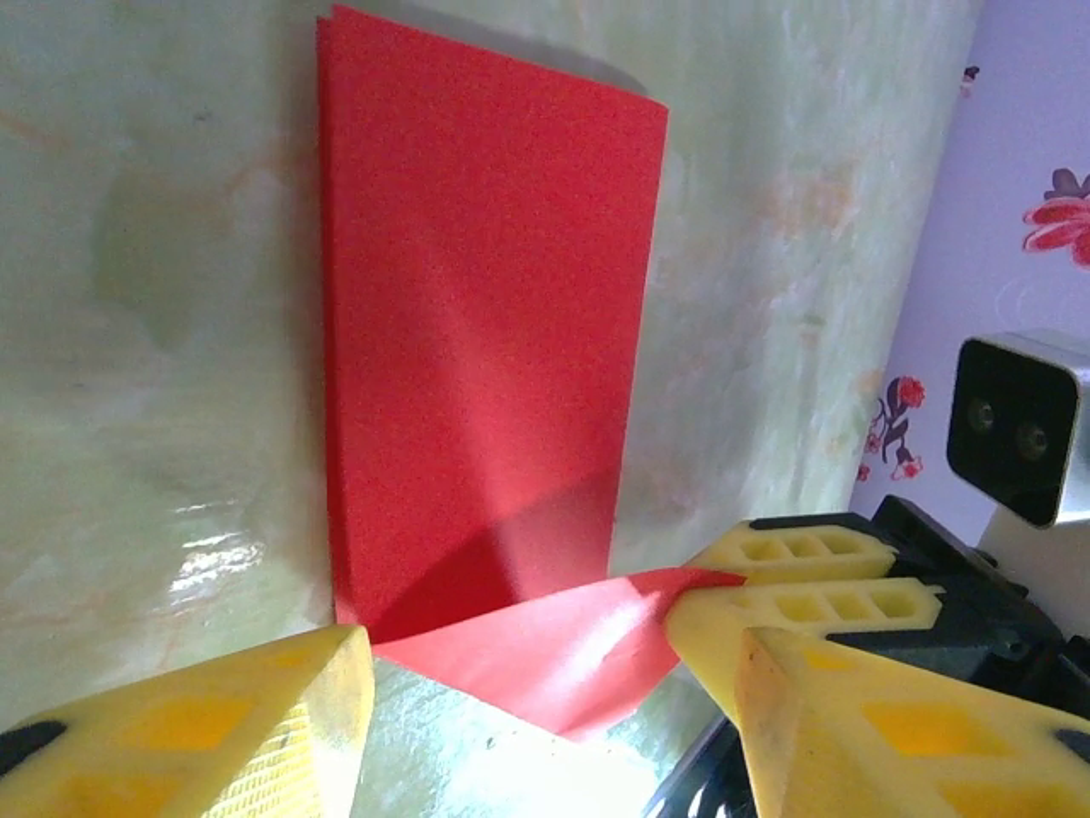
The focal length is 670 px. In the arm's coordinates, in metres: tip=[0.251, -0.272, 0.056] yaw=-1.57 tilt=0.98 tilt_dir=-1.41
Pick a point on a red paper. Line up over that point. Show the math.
Red paper: pixel (494, 179)
Going straight down, the gripper lands at: (353, 525)
Gap right in the picture ≈ 0.038 m
Gap up in the picture ≈ 0.056 m
Picture right, in the arm's axes = (cos(yaw), sin(yaw)) = (cos(-1.57), sin(-1.57)) = (0.001, -1.000)
Picture up, in the arm's axes = (-sin(yaw), cos(yaw)) = (1.000, 0.001)
Move = gap right × picture right + gap up × picture up = 0.038 × (0.001, -1.000) + 0.056 × (1.000, 0.001) = (0.056, -0.038) m
Target = tip + move = (0.251, -0.272) + (0.056, -0.038) = (0.307, -0.310) m
Distance to move = √(0.056² + (-0.038)²) = 0.068 m
Already lined up (within 0.02 m)? 0.068 ≥ 0.02, so no
